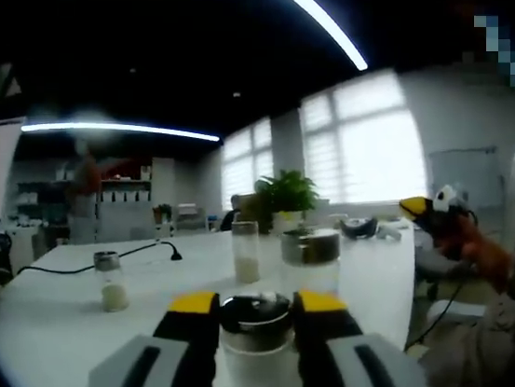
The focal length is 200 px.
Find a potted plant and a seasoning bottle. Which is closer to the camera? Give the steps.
Potted plant: at (288, 195), depth ≈ 104.4 cm
Seasoning bottle: at (245, 232), depth ≈ 38.0 cm
Comparison: 38.0 < 104.4
Closer: seasoning bottle
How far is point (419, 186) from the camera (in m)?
1.649
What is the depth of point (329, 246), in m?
0.150
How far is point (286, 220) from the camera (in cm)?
96.4
